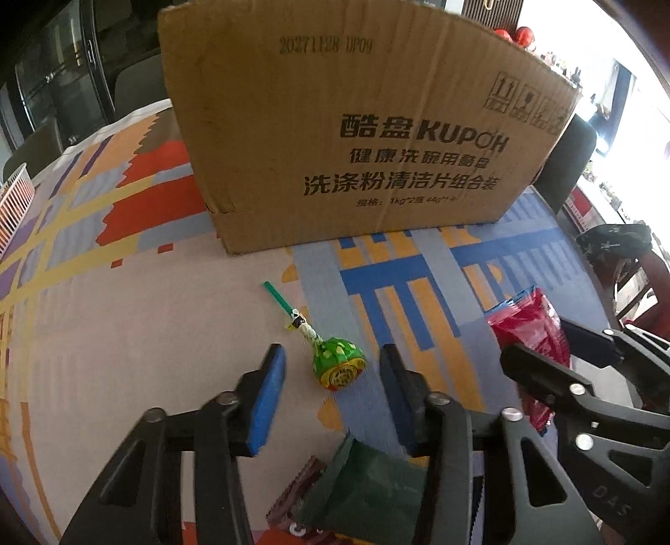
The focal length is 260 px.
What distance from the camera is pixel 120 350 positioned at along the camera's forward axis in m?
0.12

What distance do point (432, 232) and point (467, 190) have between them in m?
0.05

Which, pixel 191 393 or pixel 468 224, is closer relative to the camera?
pixel 191 393

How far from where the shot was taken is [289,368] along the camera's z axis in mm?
132

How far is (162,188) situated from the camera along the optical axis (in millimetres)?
197

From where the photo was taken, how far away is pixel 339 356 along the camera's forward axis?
4.47 inches

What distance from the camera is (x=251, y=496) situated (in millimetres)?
95

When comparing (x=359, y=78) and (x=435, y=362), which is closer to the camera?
(x=359, y=78)

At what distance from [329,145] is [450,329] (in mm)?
127

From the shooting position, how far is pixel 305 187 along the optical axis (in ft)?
0.40

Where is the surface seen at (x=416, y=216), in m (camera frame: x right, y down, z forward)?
(0.059, -0.047, 0.168)

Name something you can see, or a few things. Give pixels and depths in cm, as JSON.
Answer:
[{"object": "green lollipop", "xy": [338, 364], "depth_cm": 11.2}, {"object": "cardboard box", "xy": [355, 138], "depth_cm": 10.1}, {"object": "bench", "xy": [126, 335], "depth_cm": 12.9}]

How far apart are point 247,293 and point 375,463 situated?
0.12 m

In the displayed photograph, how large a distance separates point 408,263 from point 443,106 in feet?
0.34

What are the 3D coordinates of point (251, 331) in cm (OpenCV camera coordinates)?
(-4.6, 2.6, 14.0)

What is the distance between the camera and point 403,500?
86 millimetres

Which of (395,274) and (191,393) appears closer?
(191,393)

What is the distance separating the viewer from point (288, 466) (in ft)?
0.35
